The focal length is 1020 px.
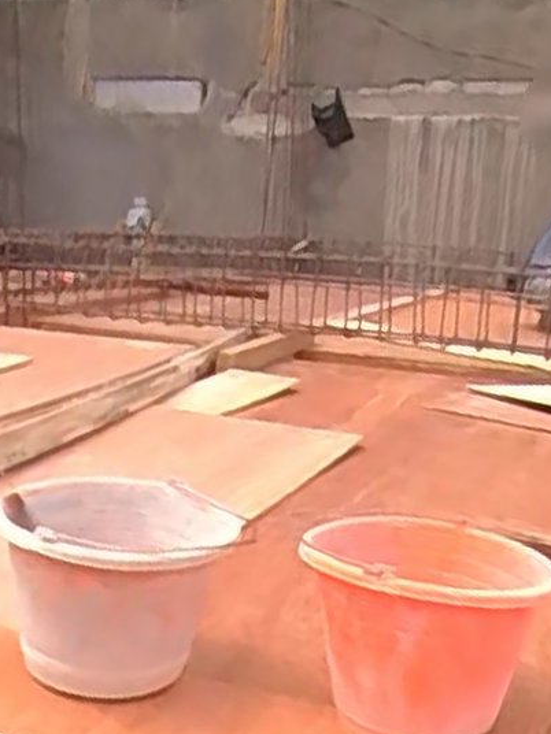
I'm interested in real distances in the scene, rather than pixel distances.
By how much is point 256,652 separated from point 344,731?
0.183 m

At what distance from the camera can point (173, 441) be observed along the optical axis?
216.9 centimetres

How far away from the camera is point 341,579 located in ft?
3.226

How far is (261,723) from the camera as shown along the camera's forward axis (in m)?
1.022

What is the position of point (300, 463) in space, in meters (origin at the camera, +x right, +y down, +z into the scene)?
(0.051, 0.199, 2.096)

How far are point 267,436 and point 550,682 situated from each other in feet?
3.797

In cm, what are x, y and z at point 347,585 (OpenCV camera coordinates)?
(6.8, 20.9, 98.1)

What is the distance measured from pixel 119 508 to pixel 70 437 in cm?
92.7

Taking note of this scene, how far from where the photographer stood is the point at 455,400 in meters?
2.902

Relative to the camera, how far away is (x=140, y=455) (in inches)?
82.05

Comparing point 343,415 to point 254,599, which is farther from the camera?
point 343,415

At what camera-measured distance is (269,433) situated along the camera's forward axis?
229.2 centimetres

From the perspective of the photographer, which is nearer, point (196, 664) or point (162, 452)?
point (196, 664)

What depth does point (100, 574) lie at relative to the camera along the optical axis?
0.963 metres

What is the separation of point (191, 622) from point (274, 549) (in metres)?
0.492

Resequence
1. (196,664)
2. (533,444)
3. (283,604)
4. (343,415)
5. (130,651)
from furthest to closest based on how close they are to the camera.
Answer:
1. (343,415)
2. (533,444)
3. (283,604)
4. (196,664)
5. (130,651)

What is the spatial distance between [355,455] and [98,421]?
1.839ft

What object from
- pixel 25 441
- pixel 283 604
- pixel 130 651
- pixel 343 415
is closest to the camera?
pixel 130 651

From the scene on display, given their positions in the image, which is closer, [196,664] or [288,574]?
[196,664]

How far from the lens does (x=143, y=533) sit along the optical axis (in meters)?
1.147

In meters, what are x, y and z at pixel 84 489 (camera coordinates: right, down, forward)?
(-0.224, 0.144, 1.186)

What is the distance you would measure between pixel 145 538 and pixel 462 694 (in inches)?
14.81

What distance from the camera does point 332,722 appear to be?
3.381 ft
